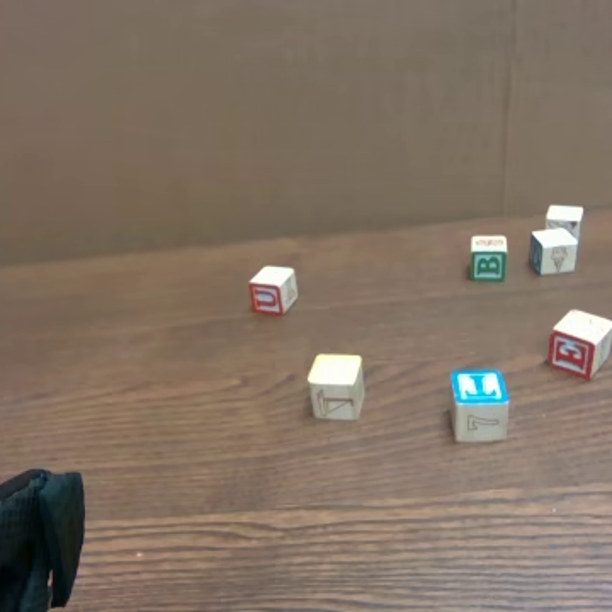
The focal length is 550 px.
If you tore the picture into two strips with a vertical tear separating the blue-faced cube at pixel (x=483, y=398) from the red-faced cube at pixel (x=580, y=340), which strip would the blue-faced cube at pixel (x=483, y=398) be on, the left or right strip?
Left
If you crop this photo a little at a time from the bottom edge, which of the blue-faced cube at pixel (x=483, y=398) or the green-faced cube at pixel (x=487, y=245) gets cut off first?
The blue-faced cube
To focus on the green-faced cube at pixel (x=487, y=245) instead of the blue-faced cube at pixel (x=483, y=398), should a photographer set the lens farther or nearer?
Farther
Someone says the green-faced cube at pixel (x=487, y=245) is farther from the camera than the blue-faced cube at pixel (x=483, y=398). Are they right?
Yes
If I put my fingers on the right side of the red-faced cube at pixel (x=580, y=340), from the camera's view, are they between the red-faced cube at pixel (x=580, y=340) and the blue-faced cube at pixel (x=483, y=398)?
No
